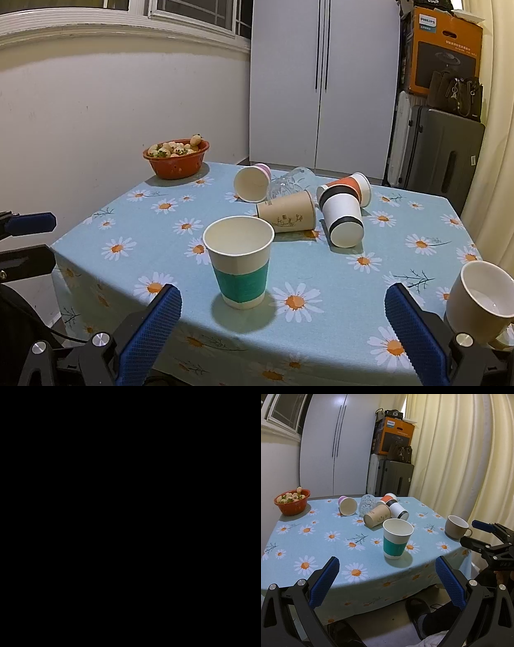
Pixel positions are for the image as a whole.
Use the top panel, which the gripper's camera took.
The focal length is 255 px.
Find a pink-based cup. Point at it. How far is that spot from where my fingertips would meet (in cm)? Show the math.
Where the fingertips would meet: pixel (283, 287), depth ≈ 12.9 cm
Pink-based cup: pixel (252, 182), depth ≈ 50.6 cm
Ahead = object depth − fingertip depth = 50.6 − 12.9 = 37.7 cm
Right of the fingertips ≈ -5.9 cm
Down from the fingertips ≈ -10.5 cm
Straight-line distance = √(ahead² + right² + down²) = √(37.7² + (-5.9)² + (-10.5)²) = 39.6 cm
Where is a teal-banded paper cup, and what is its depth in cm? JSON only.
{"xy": [240, 261], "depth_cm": 23.9}
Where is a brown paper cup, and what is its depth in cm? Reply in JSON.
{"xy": [289, 214], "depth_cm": 39.4}
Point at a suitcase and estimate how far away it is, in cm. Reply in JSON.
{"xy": [442, 158], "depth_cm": 104.5}
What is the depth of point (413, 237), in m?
0.425
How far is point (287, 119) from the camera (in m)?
1.680
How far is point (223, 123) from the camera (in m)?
1.486
